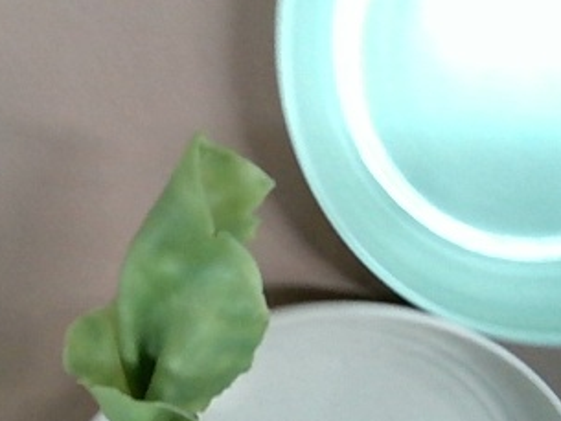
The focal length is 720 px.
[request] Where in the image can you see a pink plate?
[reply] I can't spot any pink plate.
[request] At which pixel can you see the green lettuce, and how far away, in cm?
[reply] (183, 300), 14.0 cm
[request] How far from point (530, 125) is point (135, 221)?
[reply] Straight-line distance, point (135, 221) to point (530, 125): 13.5 cm.
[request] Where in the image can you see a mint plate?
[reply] (543, 34)
